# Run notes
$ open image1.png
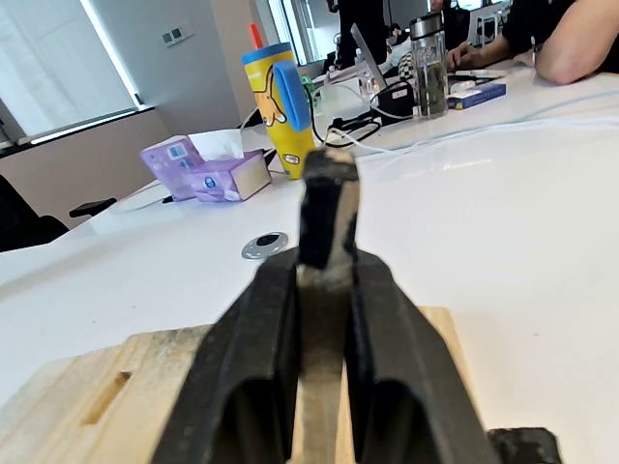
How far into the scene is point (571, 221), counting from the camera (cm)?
Around 20.6 cm.

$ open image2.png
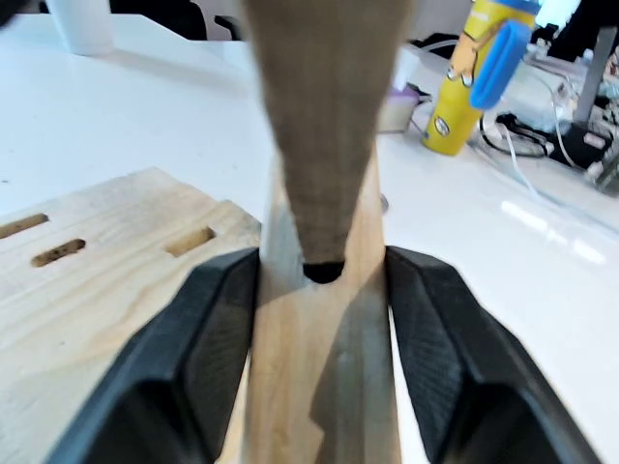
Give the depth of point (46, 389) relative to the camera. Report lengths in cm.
It's about 12.7 cm away.

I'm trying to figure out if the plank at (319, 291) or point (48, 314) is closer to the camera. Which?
It looks like the plank at (319, 291) is nearer.

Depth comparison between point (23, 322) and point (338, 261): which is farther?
Point (23, 322), it's more distant.

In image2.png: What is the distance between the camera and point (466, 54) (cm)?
40.5 cm or so.

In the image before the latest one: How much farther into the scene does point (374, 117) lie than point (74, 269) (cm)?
About 21.4 cm.

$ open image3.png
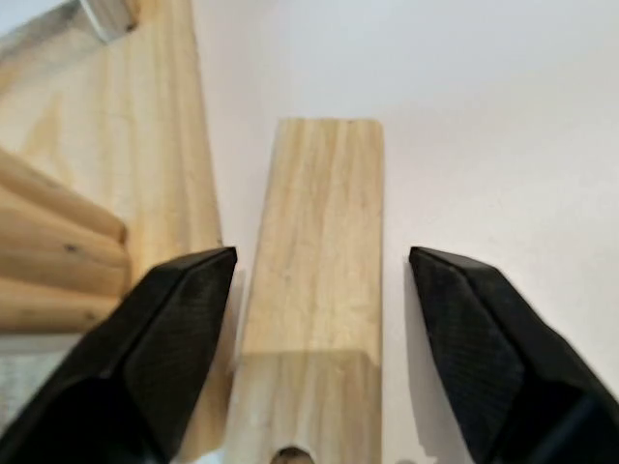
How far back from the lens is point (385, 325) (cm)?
It's about 10.0 cm away.

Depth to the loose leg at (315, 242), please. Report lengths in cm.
The loose leg at (315, 242) sits about 9.7 cm away.

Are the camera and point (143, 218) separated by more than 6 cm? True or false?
True.

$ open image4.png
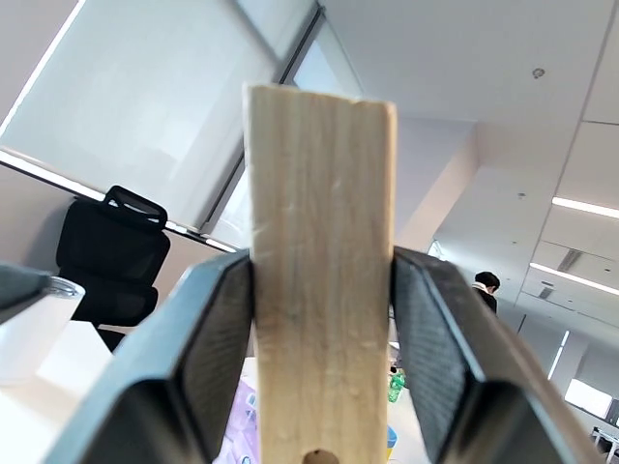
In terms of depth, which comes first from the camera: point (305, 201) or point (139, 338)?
Point (139, 338) sits closer.

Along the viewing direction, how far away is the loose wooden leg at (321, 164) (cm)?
I'd estimate 8.3 cm.

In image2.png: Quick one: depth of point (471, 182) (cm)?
43.1 cm or so.

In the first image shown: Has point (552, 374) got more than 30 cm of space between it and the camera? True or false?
False.

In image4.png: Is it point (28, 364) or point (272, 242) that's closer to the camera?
I'd say point (272, 242).

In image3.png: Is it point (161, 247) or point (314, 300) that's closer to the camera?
Point (314, 300) is closest.

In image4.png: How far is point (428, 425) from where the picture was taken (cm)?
It's roughly 6.6 cm from the lens.

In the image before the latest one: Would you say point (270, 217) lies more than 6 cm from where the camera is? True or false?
True.

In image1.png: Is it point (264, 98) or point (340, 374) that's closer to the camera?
Point (340, 374) is nearer the lens.

